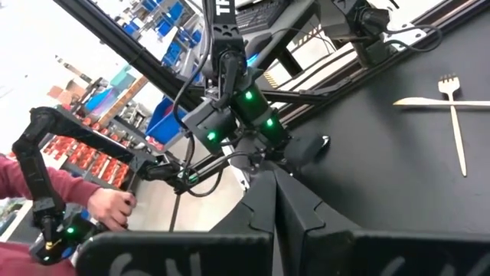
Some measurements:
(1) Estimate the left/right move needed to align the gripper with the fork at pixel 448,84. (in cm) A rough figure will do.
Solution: right: 30cm
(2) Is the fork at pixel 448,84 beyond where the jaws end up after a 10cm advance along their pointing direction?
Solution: yep
